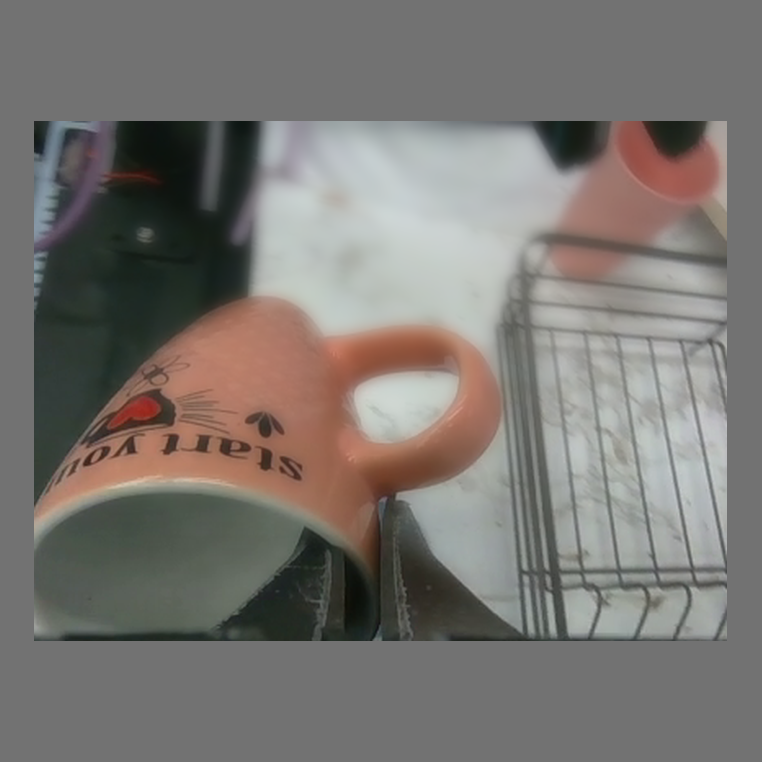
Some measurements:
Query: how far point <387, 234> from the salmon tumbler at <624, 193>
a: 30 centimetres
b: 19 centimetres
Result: b
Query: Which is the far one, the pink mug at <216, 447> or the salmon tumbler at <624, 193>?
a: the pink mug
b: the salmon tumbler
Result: b
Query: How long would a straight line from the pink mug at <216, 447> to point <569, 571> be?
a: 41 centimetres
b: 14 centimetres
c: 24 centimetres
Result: a
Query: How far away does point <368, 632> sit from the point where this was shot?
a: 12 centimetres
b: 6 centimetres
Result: a
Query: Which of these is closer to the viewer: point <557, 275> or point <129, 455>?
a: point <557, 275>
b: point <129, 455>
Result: b
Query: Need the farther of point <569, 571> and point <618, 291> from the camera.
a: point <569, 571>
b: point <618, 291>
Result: b
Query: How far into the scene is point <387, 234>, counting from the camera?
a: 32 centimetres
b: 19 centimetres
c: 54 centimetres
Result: c
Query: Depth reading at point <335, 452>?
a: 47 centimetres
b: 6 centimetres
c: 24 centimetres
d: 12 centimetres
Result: d
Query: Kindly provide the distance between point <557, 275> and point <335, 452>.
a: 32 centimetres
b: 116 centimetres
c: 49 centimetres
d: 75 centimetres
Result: c
